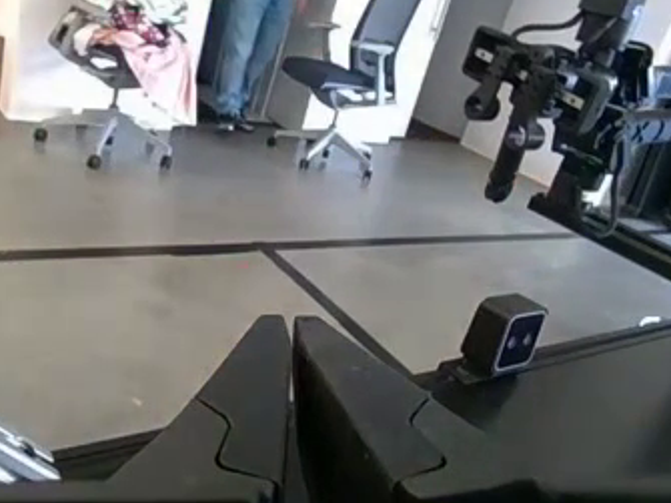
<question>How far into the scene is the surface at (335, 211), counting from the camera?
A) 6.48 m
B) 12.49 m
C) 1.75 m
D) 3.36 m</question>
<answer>D</answer>
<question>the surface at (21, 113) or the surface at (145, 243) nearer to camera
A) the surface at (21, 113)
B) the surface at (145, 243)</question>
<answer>B</answer>
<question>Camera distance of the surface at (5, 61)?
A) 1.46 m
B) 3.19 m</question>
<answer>B</answer>
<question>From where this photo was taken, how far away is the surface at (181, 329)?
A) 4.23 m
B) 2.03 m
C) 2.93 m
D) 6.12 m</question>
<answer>B</answer>
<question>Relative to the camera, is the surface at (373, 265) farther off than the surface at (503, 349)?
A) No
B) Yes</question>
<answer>B</answer>
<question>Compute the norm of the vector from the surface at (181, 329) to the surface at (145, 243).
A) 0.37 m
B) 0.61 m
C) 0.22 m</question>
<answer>B</answer>
